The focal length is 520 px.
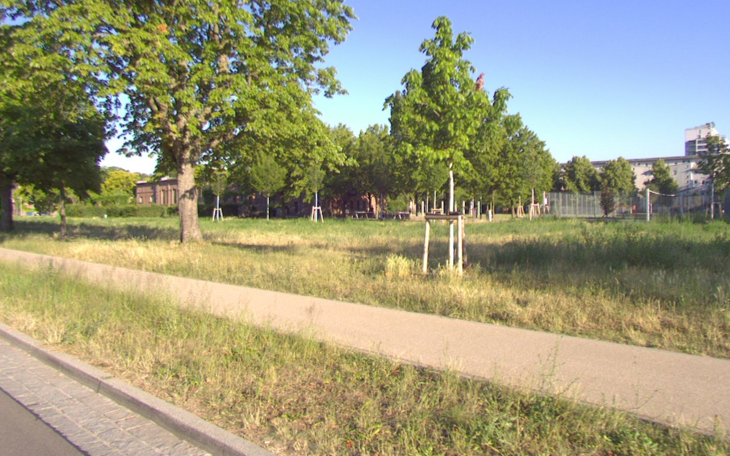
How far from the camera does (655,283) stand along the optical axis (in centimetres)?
848

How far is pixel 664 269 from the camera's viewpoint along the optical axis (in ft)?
30.6

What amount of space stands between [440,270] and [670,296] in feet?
14.5

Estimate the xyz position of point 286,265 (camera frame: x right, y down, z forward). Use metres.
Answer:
(-1.82, 0.84, 12.31)

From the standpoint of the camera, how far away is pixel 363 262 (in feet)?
43.8

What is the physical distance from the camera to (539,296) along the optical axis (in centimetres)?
734

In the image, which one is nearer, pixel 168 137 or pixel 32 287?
pixel 32 287

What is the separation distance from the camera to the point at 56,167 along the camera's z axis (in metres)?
21.1

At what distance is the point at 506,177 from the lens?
145 ft

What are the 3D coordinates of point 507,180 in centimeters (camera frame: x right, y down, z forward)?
(1267, -409, 4550)

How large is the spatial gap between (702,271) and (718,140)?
22.6 meters

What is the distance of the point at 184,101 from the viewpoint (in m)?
12.8

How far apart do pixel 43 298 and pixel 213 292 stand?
2737 millimetres

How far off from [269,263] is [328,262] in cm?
141

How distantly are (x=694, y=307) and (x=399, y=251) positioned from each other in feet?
31.0

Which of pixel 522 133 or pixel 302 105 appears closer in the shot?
pixel 522 133

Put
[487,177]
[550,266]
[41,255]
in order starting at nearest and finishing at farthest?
[550,266] < [41,255] < [487,177]

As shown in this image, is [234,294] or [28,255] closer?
[234,294]

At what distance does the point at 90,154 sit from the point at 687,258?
21.8 meters

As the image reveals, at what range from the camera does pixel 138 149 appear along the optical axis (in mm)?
18429

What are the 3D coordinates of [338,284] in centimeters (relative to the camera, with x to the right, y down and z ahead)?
(-48, 100, 961)

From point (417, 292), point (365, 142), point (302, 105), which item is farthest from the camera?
point (365, 142)

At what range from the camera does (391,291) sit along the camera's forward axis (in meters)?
8.41
